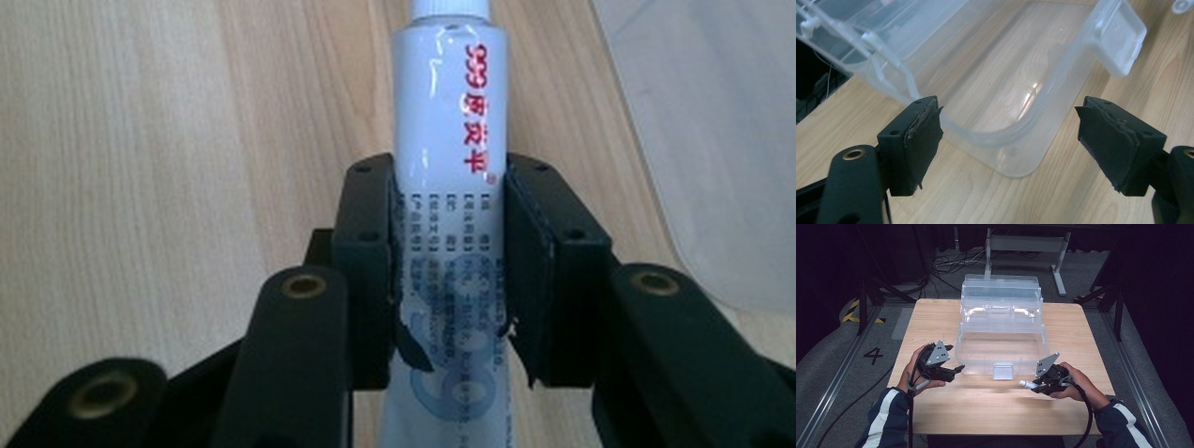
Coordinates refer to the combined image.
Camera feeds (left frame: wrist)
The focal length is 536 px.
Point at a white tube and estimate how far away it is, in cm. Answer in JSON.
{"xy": [448, 149], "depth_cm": 8.9}
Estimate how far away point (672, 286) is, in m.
0.068
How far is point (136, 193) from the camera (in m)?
0.158
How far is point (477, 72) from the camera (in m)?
0.089
